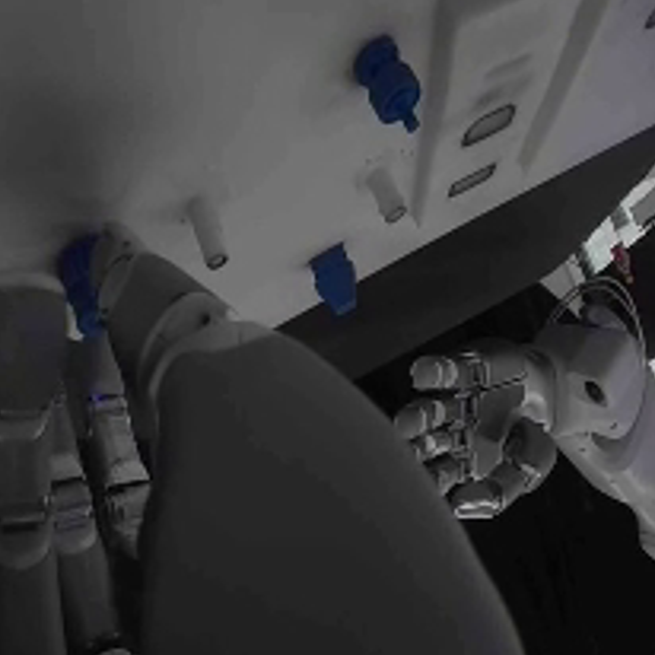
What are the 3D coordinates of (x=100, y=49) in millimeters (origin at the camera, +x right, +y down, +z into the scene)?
(-43, -48, 73)

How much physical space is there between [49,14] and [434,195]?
0.167 metres

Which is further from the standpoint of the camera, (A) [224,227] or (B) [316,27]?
(A) [224,227]

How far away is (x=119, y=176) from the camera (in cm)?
10.5

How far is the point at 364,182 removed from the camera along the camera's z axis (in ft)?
0.585

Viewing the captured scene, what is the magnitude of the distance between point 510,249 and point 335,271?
26.3 cm

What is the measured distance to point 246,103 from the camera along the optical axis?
110 millimetres

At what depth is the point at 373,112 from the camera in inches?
5.55

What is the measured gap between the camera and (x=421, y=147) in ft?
0.555

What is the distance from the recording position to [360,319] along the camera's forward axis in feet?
1.218

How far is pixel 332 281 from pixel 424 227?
0.188ft

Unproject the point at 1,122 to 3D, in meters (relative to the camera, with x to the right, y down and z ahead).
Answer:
(-0.066, -0.038, 0.070)

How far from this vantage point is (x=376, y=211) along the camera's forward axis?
20.7 cm

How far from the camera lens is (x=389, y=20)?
109 mm

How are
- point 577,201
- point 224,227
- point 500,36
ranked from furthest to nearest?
point 577,201, point 224,227, point 500,36

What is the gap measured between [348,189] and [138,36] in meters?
0.110

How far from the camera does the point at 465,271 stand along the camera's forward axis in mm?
399

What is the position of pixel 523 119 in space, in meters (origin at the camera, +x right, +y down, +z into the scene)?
(0.084, -0.070, 0.170)

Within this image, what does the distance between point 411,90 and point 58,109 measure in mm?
89

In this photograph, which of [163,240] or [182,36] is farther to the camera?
[163,240]

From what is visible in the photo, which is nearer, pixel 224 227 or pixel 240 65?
pixel 240 65

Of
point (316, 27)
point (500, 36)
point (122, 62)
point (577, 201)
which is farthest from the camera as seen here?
point (577, 201)

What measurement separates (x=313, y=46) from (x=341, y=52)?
1.0cm
